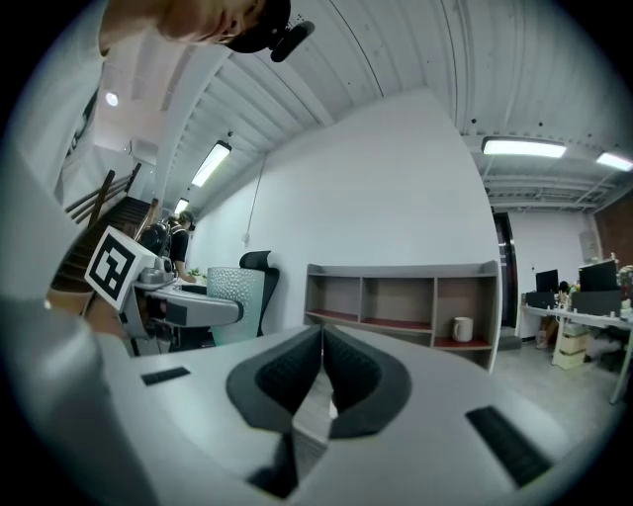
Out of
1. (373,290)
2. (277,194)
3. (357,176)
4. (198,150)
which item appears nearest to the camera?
(373,290)

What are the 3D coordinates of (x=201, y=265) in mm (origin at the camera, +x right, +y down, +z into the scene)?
(-2188, 268, 2364)

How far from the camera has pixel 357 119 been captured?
1012mm

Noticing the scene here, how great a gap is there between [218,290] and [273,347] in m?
0.121

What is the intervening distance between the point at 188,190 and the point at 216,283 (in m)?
3.815

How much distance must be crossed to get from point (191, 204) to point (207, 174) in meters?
2.255

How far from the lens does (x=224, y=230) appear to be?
1.962 meters

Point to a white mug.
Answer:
(463, 329)

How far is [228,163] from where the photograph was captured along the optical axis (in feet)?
6.319

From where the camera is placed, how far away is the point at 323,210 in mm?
998

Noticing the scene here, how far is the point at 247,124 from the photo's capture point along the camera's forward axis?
1325 mm

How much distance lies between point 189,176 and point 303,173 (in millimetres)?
2518

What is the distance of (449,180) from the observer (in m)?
0.582

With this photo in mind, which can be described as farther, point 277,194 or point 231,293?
point 277,194

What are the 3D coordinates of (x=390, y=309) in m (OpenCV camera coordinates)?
(0.344, 0.283, 0.650)

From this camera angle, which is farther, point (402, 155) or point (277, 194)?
point (277, 194)

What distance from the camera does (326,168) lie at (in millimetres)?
1069

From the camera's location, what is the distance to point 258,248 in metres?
1.340
